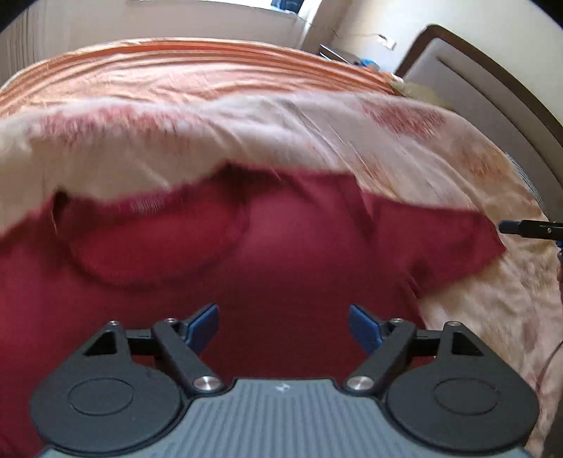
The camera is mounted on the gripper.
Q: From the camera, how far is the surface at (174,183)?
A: Approx. 207 mm
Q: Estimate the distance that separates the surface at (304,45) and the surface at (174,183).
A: Approx. 2475 mm
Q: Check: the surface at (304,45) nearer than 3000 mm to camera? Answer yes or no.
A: Yes
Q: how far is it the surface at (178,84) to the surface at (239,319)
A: Approx. 623 mm
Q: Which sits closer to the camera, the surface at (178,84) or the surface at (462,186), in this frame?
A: The surface at (462,186)
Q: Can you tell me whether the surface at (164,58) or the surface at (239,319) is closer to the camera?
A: The surface at (239,319)
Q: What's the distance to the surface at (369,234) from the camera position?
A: Approx. 255 mm
